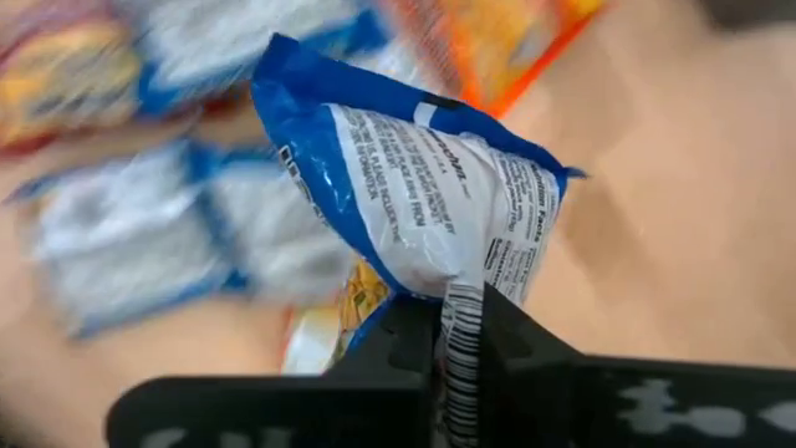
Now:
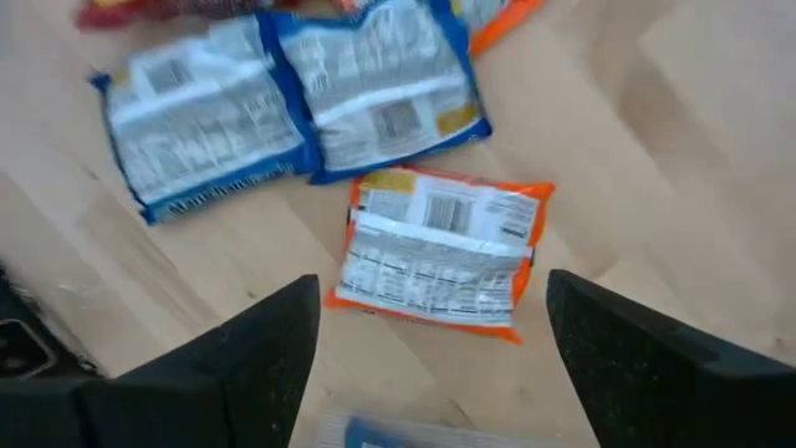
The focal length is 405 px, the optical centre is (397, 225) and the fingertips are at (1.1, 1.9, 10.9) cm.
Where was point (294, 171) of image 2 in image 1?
[218, 292]
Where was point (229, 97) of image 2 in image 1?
[155, 234]
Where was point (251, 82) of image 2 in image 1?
[176, 222]
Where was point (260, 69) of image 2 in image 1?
[184, 208]
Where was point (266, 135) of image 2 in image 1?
[190, 265]
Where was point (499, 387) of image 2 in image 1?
out of view
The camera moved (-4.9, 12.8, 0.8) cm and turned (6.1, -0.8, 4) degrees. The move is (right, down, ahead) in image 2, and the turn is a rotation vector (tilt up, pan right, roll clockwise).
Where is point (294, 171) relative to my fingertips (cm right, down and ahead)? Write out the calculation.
Same point in image 1: (218, 292)
Lens distortion: small
With the camera's turn undone = (218, 292) rotated by (-6.1, 0.8, -4) degrees = (227, 349)
Disparity in y = 349 - 171 = 178 px
Pixels from centre = 349 - 225 = 124 px
Depth = (focal length * move down - pixels from centre * move ahead) / disparity = (405 * 12.8 - 124 * 0.8) / 178 = (5184 - 99.2) / 178 = 5084.8 / 178 = 28.6 cm
Right of the camera = (x - centre x) * depth / focal length = (294 - 397) * 28.6 / 405 = -7.3 cm
Down from the camera = (y - centre y) * depth / focal length = (171 - 225) * 28.6 / 405 = -3.8 cm
Offset = (right, down, depth) - fingertips = (-7.3, -3.8, 28.6) - (1.1, 1.9, 10.9) = (-8.4, -5.7, 17.7) cm
Would the fingertips close on that exact spot? no
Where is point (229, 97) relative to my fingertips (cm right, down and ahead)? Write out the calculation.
Same point in image 1: (155, 234)
Lens distortion: small
With the camera's turn undone = (155, 234) rotated by (-6.1, 0.8, -4) degrees = (163, 294)
Disparity in y = 294 - 97 = 197 px
Pixels from centre = 294 - 225 = 69 px
Depth = (focal length * move down - pixels from centre * move ahead) / disparity = (405 * 12.8 - 69 * 0.8) / 197 = (5184 - 55.2) / 197 = 5128.8 / 197 = 26.0 cm
Right of the camera = (x - centre x) * depth / focal length = (229 - 397) * 26.0 / 405 = -10.8 cm
Down from the camera = (y - centre y) * depth / focal length = (97 - 225) * 26.0 / 405 = -8.2 cm
Offset = (right, down, depth) - fingertips = (-10.8, -8.2, 26.0) - (1.1, 1.9, 10.9) = (-11.9, -10.1, 15.1) cm
Would the fingertips close on that exact spot? no
